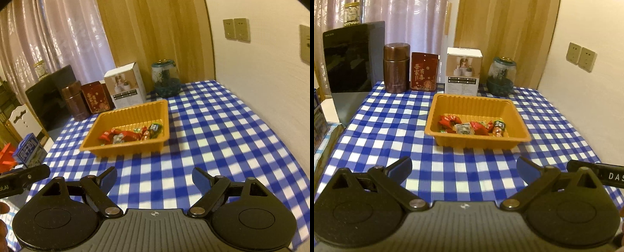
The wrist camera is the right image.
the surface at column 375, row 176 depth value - 0.077 m.
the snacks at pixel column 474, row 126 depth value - 0.462 m.
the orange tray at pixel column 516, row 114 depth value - 0.496 m.
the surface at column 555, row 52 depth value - 0.690 m.
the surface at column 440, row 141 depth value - 0.410 m.
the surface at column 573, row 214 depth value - 0.047 m.
